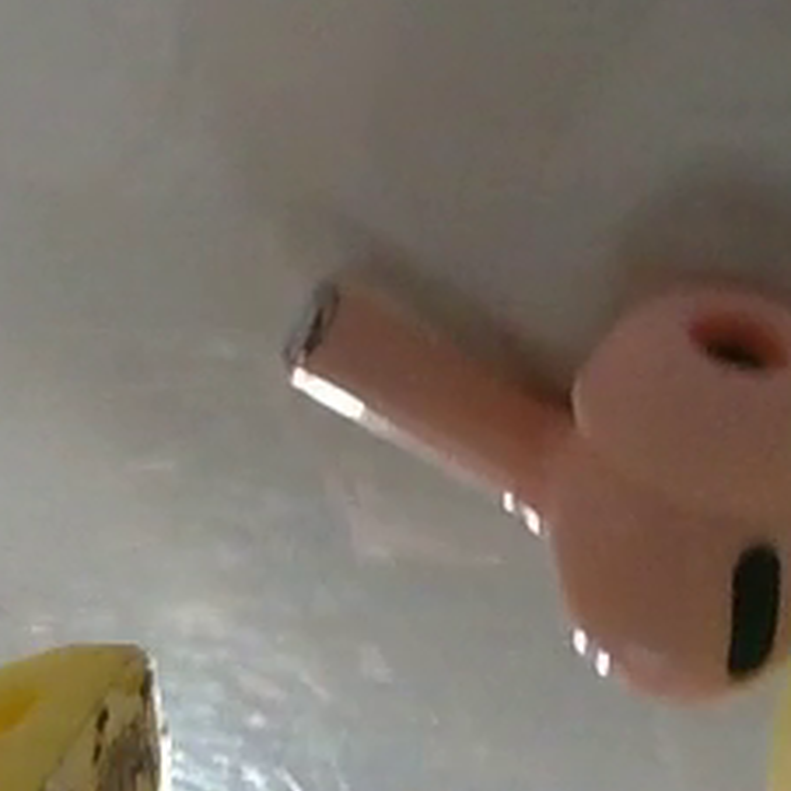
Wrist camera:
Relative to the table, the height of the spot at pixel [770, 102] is 0mm.
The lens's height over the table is 50mm.
